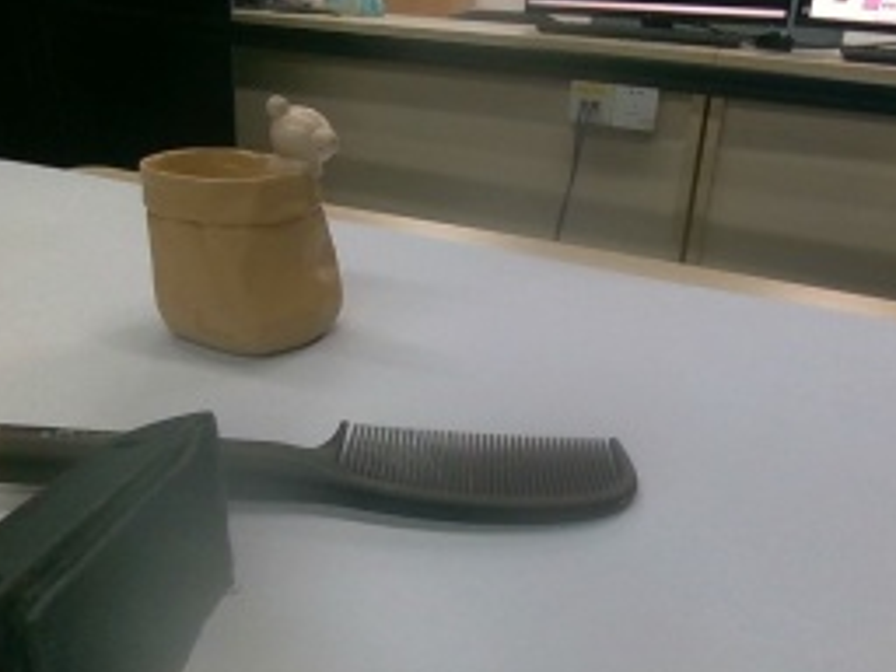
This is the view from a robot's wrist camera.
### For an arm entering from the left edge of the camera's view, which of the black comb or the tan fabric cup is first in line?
the tan fabric cup

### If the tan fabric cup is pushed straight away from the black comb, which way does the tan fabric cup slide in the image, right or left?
left

